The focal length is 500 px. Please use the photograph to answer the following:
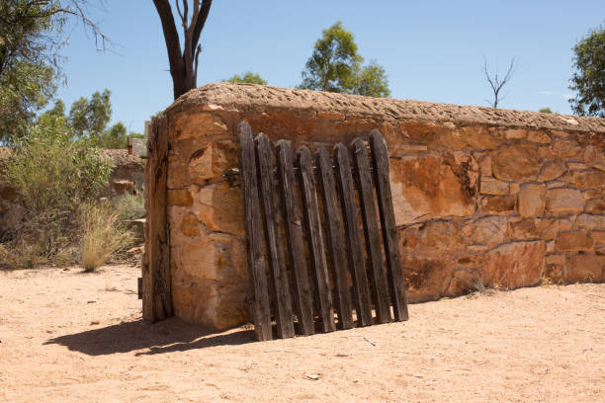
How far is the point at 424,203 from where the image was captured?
366 cm

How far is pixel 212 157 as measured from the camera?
2924 mm

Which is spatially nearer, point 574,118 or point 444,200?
point 444,200

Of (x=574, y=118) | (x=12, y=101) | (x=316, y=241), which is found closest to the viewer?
(x=316, y=241)

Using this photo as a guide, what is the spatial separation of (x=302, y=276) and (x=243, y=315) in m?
0.43

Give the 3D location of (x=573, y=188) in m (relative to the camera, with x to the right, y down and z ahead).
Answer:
(2.34, -0.12, 4.34)

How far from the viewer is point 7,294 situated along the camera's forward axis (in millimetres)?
4328

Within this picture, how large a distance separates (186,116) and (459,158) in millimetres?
2055

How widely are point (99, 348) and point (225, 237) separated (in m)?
0.91

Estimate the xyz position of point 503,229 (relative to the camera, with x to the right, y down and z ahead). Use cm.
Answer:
(159, 22, 398)

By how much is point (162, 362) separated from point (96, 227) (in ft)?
14.7

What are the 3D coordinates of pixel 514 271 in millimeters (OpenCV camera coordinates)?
(1698, 558, 4027)

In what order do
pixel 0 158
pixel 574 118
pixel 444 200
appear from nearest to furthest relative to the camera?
pixel 444 200 → pixel 574 118 → pixel 0 158

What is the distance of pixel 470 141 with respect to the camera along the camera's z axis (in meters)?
3.88

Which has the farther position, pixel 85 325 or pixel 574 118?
pixel 574 118

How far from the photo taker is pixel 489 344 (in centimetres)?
262

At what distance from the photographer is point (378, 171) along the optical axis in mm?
3270

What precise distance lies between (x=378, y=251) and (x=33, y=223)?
5.29 m

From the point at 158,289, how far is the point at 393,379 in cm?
172

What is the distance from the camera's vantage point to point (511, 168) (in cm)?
405

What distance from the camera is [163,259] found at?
3188 millimetres

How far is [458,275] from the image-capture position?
378 cm
